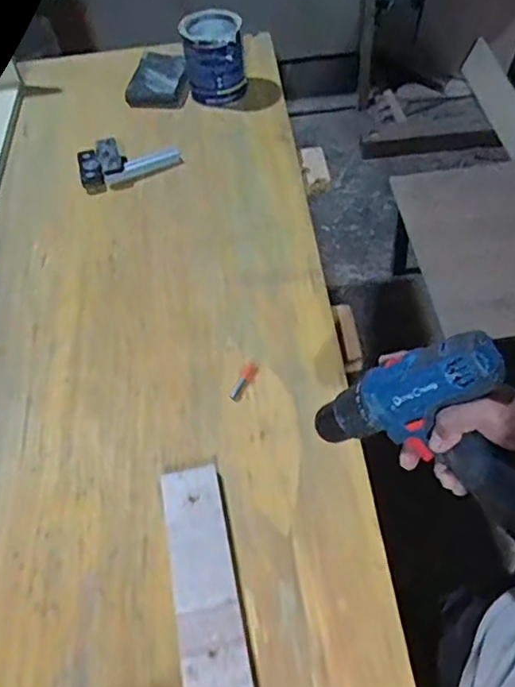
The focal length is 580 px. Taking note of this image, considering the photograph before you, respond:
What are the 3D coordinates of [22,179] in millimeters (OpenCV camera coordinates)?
(-409, -285, 1026)

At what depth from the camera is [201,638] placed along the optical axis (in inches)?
21.28

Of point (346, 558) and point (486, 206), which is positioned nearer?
point (346, 558)

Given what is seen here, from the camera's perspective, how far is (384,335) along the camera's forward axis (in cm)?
178.0

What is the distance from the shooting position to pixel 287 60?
2.35 m

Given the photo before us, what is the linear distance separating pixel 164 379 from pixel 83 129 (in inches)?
23.41

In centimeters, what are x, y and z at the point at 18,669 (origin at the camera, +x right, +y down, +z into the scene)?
(-22.6, 30.9, 55.2)

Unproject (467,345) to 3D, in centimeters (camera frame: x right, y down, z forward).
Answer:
(15.7, 0.1, 43.6)

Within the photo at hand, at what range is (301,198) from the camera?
3.020 feet

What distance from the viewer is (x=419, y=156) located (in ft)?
7.25

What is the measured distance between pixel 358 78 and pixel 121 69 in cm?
145.7

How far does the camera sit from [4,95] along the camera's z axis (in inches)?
46.40

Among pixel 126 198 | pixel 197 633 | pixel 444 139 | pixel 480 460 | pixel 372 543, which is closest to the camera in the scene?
pixel 480 460

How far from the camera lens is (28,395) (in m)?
0.73

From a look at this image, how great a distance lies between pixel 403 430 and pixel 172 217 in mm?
563

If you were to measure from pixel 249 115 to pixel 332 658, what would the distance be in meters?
0.87

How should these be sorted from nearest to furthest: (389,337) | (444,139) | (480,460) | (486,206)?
(480,460) < (486,206) < (389,337) < (444,139)

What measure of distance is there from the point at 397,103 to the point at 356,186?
532 mm

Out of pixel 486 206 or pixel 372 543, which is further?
pixel 486 206

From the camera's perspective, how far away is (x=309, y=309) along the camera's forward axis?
787mm

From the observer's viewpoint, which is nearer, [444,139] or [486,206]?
[486,206]

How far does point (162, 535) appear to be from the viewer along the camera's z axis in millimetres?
622

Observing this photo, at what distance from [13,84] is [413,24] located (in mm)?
1754
